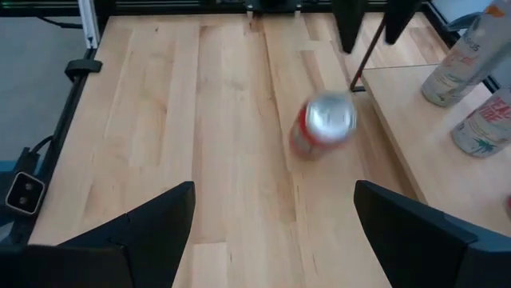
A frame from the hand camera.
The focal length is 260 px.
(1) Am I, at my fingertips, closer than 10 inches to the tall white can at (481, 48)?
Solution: No
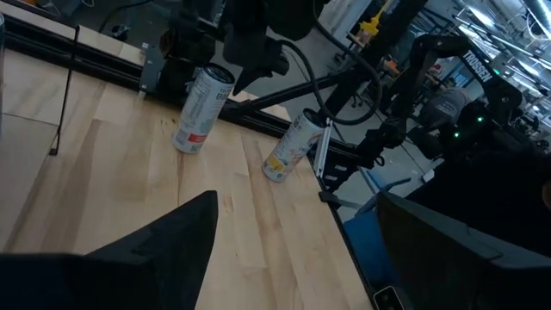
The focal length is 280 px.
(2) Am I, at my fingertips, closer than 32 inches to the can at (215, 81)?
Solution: Yes
